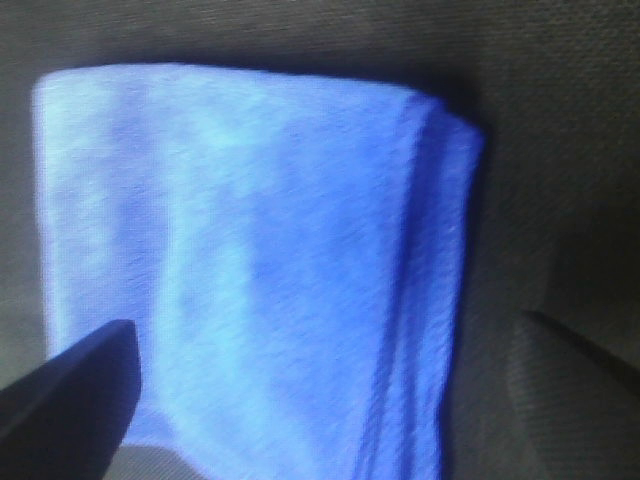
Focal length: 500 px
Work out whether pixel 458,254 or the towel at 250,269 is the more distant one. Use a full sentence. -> Given pixel 458,254 and the towel at 250,269, the farther one from the lens is the towel at 250,269.
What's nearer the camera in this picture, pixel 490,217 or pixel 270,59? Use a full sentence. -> Of pixel 490,217 and pixel 270,59, the one in front from the camera's view is pixel 490,217.
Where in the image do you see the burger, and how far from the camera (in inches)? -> I can't spot any burger.
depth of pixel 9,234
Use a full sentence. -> From where the picture was taken, pixel 9,234 is about 10 inches away.
